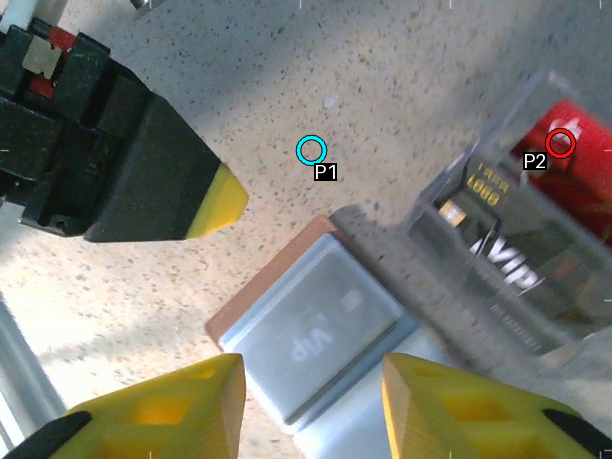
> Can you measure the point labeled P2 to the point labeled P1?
13.2 cm
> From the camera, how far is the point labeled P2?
14.5 cm
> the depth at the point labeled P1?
23.3 cm
